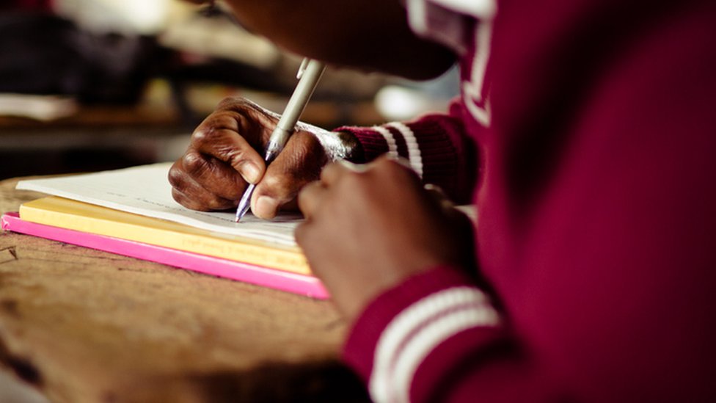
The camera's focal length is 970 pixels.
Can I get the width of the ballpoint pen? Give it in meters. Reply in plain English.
Edge to edge, the ballpoint pen spans 0.010 m.
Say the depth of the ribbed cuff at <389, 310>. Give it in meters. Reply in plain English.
Measured from the camera, the ribbed cuff at <389, 310> is 0.423 m away.
